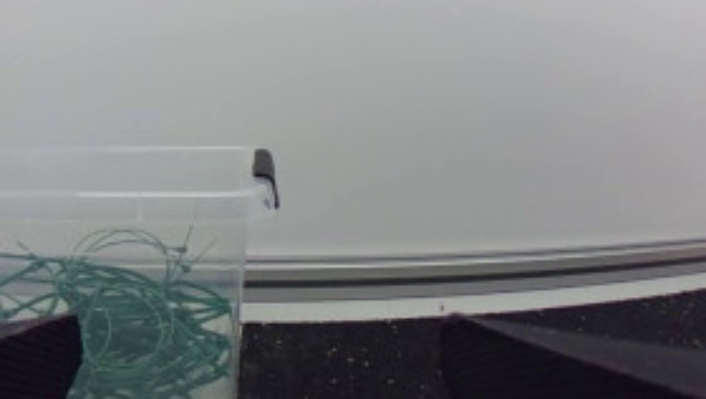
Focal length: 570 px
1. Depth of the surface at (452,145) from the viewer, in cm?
64.4 cm.
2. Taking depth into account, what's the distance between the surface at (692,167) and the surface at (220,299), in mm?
693 mm.
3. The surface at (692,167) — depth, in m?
0.716 m.
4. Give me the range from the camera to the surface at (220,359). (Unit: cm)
34.5 cm.
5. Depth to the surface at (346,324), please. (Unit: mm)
520 mm.
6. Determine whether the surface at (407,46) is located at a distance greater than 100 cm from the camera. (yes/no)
No.
